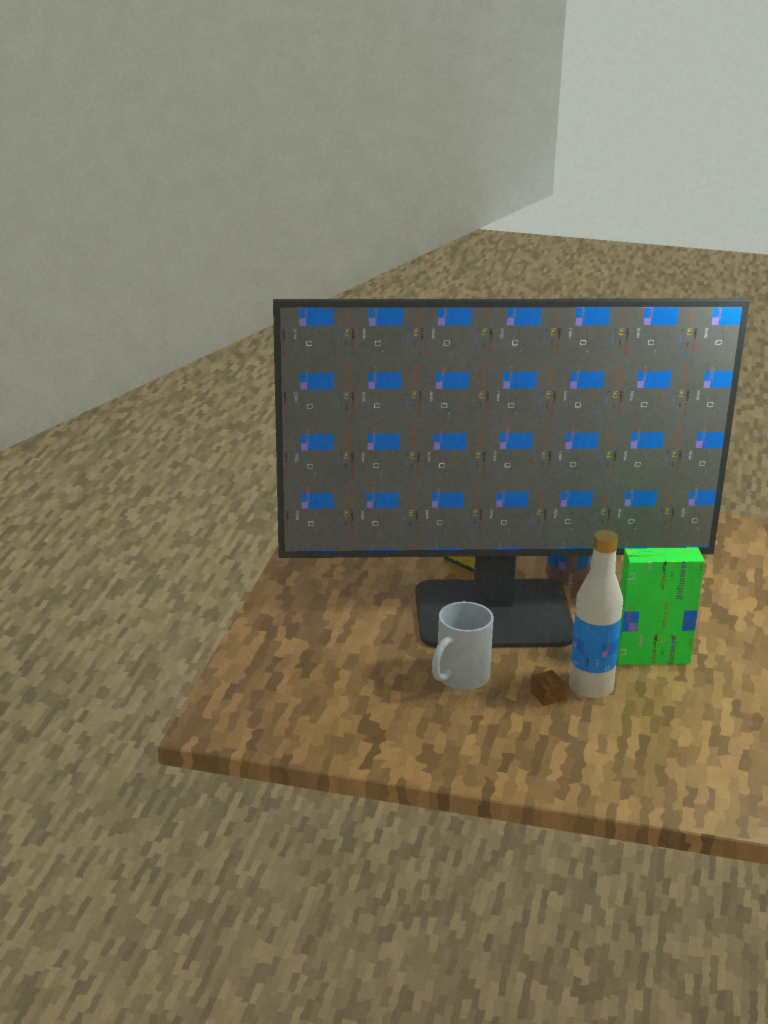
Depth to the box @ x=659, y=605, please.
about 6.5 ft

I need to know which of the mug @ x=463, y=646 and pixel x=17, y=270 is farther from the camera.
pixel x=17, y=270

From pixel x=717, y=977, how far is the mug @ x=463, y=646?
about 3.9 ft

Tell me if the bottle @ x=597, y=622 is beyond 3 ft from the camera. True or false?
true

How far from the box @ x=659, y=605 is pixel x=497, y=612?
about 0.8 ft

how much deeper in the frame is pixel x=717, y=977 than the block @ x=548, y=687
about 2.7 ft

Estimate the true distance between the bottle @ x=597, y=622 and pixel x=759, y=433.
about 10.0 ft

